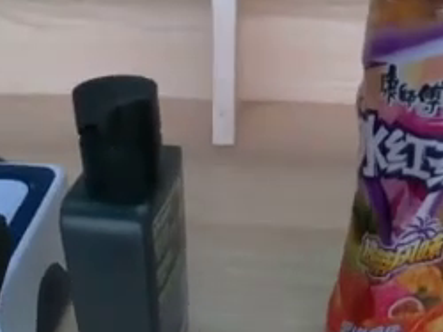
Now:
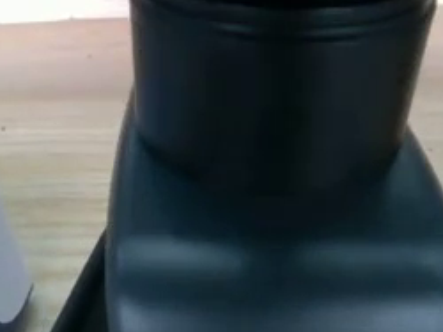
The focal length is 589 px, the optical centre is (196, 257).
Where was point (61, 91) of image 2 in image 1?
hidden
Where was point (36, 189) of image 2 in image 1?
hidden
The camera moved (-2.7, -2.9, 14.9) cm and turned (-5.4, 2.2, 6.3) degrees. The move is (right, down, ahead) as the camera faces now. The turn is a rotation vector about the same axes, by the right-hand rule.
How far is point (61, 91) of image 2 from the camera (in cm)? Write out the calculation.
Match in image 1: hidden, so can't triangulate
Estimated depth ≈ 32.7 cm
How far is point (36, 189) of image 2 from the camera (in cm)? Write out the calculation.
Match in image 1: hidden, so can't triangulate
Estimated depth ≈ 25.9 cm
